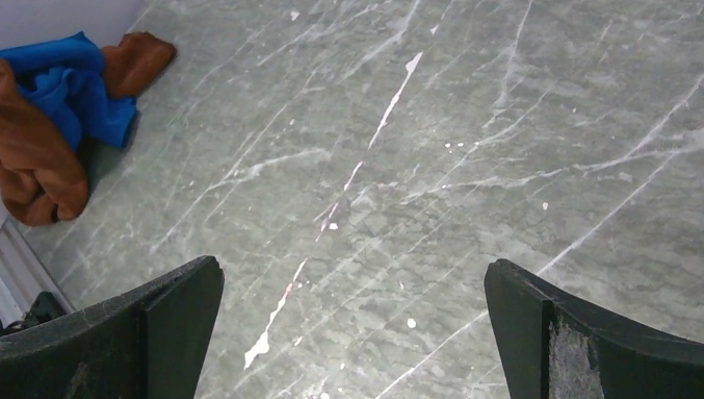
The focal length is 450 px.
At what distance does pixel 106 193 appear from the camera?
599 millimetres

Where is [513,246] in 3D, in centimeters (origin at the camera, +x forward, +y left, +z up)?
(31.9, -11.6, -3.4)

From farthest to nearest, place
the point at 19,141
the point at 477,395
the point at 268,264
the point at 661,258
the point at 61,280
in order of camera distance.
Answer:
the point at 61,280 → the point at 19,141 → the point at 268,264 → the point at 477,395 → the point at 661,258

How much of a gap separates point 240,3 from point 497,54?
13.76 inches

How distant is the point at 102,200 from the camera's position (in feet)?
1.966

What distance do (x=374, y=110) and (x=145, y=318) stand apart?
1.117ft

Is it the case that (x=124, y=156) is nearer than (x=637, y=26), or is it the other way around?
(x=637, y=26)

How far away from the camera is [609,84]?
31.8cm

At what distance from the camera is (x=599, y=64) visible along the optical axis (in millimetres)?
326

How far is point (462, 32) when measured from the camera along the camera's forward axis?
39.4cm

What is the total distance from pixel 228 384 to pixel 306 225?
161 mm

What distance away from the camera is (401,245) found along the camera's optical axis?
0.364 meters

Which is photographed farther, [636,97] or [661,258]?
[636,97]

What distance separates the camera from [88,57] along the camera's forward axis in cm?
57.9

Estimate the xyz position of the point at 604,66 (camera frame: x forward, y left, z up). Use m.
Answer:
(0.323, -0.185, 0.097)

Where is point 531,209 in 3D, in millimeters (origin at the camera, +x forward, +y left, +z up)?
(320, -130, -8)

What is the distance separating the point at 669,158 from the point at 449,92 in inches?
6.71

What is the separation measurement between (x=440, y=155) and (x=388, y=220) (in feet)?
0.224

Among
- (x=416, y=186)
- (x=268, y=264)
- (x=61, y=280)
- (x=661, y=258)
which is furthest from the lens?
(x=61, y=280)

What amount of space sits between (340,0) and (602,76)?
28.0cm

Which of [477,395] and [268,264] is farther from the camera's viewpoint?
[268,264]

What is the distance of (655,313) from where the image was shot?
0.264 metres

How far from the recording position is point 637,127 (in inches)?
11.82
